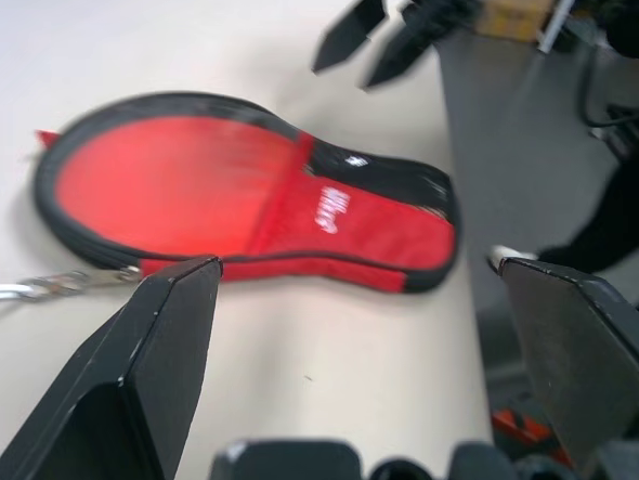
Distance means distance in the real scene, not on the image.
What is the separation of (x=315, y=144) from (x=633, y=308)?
261mm

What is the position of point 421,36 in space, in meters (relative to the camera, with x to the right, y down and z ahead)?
(0.059, -0.117, 0.242)

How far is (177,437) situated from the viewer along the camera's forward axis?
0.07 m

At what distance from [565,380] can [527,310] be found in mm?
19

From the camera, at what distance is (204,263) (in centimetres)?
9.4

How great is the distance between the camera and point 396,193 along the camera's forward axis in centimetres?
28.3

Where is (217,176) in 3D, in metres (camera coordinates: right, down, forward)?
(-0.067, -0.042, 0.282)

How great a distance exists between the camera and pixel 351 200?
267 millimetres

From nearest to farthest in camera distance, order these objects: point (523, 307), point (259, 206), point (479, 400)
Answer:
point (523, 307) < point (479, 400) < point (259, 206)

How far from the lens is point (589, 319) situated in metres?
0.07

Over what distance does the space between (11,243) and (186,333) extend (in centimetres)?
21.6

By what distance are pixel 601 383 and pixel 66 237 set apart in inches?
9.76

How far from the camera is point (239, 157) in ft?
0.97

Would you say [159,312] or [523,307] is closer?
[159,312]

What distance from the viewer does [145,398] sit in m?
0.06

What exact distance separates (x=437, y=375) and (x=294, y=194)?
13.5cm

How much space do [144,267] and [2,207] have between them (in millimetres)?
108

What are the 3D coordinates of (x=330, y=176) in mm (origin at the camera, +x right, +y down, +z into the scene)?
(8, -43, 288)

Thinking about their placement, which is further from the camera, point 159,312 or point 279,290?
point 279,290

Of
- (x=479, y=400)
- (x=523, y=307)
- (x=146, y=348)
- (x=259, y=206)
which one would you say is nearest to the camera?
(x=146, y=348)

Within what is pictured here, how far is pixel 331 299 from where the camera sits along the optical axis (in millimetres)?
238

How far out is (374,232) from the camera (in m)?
0.25

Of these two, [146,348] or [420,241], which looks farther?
[420,241]
